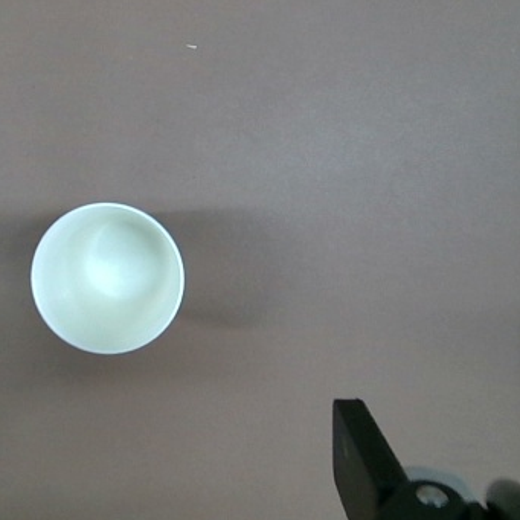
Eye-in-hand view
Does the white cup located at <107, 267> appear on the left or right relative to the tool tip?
Confirmed: left.
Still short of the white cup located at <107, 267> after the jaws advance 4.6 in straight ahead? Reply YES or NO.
YES
